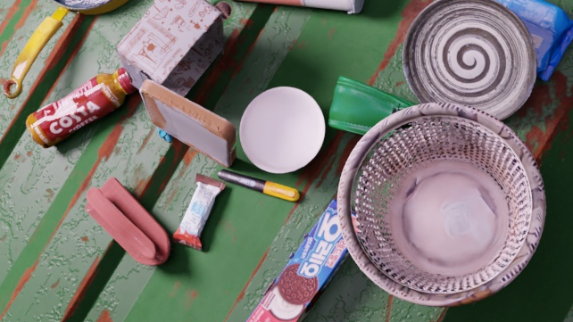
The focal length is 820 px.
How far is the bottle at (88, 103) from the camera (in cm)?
121.6
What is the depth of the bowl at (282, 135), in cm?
112.3
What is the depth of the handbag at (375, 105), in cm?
106.5
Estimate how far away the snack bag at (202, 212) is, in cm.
115.5
